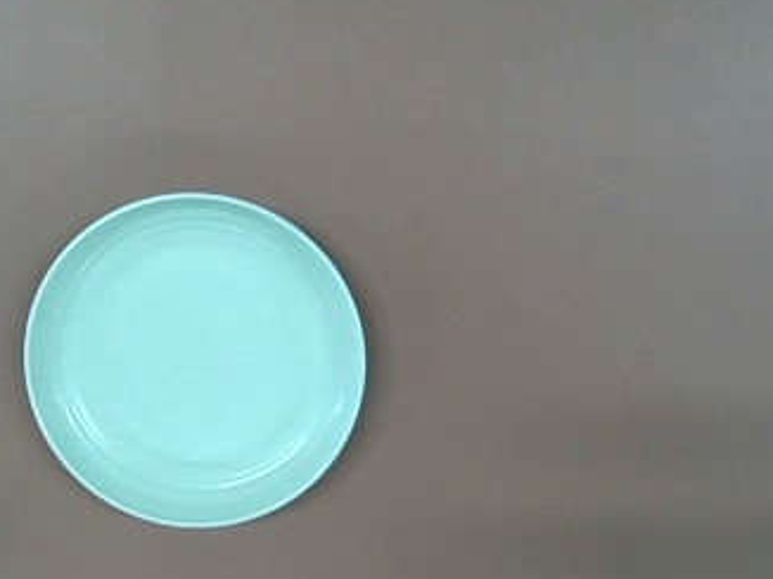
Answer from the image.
> Estimate the green plate at (195, 359)'s real width, not how big it looks in the image.
(A) 87 cm
(B) 42 cm
(C) 20 cm
(C) 20 cm
